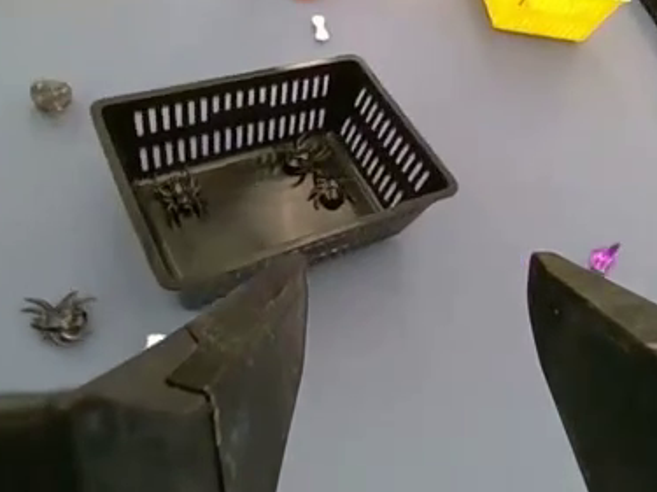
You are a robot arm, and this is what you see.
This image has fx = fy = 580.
Which side of the spider, right or left in the image, would need padding to protect it from a sideways knock against the white bone? right
To push the white bone away from the gripper, which side of it should your hand go on, left or right, as seen from the camera? right
If the photo were mistakenly rotated 180 degrees and then flipped left-to-right, which side of centre would the spider be on, right or left? left
Rotating the picture 90 degrees counterclockwise, which would sit farther right, the spider or the white bone? the spider
